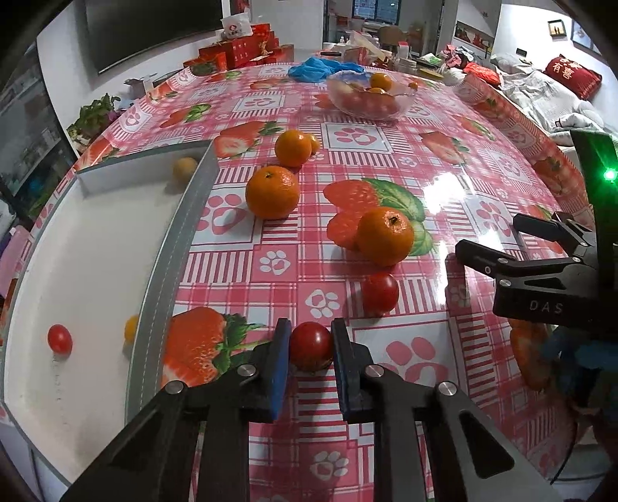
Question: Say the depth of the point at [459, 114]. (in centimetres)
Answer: Estimated at 33.4 cm.

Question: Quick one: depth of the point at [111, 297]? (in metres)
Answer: Its depth is about 0.130 m.

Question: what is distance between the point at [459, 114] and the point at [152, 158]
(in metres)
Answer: 0.513 m or so.

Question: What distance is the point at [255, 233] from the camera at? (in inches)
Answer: Roughly 6.5 in from the viewpoint.

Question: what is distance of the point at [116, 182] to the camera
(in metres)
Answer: Its depth is about 0.190 m.

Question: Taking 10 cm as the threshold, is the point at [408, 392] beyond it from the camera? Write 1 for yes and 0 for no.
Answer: 0

